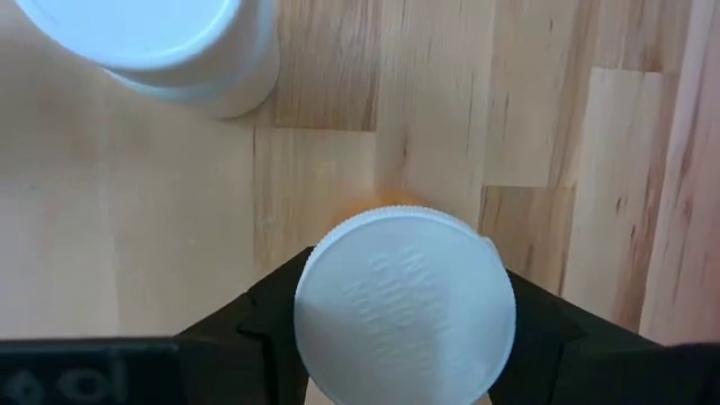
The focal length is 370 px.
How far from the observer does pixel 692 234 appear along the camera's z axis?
16.8cm

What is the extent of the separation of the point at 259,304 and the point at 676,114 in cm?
18.9

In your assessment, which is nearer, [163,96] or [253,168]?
[163,96]

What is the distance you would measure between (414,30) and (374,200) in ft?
0.209

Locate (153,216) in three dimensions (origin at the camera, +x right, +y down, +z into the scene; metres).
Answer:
(-0.072, 0.003, 0.125)

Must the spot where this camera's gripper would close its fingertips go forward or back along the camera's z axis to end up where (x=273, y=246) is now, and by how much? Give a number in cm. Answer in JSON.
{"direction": "forward", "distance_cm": 2.5}

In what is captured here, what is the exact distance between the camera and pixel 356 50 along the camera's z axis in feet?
0.424

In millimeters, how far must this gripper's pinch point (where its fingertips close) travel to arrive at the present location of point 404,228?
37

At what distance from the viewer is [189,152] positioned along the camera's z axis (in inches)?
4.90

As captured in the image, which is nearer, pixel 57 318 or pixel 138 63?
pixel 138 63

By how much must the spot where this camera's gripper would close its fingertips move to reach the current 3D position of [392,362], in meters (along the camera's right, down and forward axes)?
(-0.004, 0.015, -0.031)

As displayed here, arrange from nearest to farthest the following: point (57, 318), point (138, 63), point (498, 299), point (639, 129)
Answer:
point (138, 63)
point (498, 299)
point (57, 318)
point (639, 129)

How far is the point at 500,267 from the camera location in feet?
0.254

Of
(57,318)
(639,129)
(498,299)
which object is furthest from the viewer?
(639,129)

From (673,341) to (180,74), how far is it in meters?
0.233

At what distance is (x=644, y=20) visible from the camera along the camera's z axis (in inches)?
5.81

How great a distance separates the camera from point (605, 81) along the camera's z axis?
0.487 ft

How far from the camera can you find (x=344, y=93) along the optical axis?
5.15 inches

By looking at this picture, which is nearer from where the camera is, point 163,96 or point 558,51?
point 163,96

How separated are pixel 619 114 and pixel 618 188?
3.2 cm

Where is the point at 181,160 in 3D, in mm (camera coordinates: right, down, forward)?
(-62, -16, 124)

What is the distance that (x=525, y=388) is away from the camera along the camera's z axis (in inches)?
2.85

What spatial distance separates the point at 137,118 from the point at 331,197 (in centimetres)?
7.0

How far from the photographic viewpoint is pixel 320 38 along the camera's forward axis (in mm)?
127

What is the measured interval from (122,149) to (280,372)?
9.7cm

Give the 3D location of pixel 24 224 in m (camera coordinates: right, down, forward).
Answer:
(-0.111, 0.006, 0.118)

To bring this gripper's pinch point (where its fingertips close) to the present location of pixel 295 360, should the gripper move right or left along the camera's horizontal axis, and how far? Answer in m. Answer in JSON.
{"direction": "left", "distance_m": 0.025}
